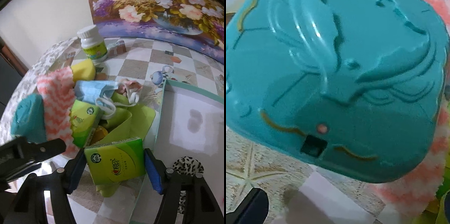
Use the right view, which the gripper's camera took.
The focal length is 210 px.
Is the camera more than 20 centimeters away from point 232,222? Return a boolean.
False

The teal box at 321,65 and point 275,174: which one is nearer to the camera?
teal box at 321,65

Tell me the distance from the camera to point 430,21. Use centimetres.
7.5

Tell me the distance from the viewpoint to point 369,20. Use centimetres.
6.4

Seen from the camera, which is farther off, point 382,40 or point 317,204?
point 317,204

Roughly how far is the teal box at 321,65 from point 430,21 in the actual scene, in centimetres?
5.2

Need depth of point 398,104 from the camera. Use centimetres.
6.5

